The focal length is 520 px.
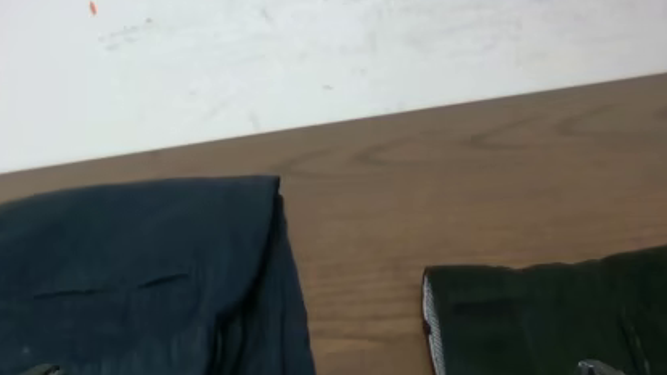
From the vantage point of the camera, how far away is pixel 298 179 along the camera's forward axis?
19.81 inches

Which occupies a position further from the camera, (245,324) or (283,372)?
(245,324)

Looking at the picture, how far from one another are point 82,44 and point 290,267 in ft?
1.17

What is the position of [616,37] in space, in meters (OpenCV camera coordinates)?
(0.312, -0.165, 0.585)

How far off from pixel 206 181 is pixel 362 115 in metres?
0.24

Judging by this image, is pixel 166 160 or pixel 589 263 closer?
pixel 589 263

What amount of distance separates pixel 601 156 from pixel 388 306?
0.860ft

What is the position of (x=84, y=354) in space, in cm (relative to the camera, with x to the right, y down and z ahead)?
(-13.2, 8.9, 26.9)

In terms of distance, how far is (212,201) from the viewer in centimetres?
38.1

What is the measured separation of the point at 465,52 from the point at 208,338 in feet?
1.44

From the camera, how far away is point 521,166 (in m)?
0.47

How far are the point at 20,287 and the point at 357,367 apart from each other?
211 millimetres

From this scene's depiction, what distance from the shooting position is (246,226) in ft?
1.17

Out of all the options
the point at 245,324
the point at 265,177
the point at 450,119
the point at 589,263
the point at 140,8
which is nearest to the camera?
the point at 245,324

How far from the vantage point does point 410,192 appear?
1.503ft

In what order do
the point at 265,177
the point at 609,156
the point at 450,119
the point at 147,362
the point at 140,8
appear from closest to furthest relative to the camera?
the point at 147,362 < the point at 265,177 < the point at 609,156 < the point at 140,8 < the point at 450,119

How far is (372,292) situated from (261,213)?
96 millimetres

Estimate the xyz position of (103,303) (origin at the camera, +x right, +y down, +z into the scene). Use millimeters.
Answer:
(-135, 68, 300)

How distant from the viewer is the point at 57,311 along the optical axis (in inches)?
11.64

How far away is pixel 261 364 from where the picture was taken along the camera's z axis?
27.6 centimetres

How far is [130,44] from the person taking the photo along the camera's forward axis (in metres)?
0.55

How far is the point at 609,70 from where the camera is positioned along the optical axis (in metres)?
0.60

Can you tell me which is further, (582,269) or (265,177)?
(265,177)
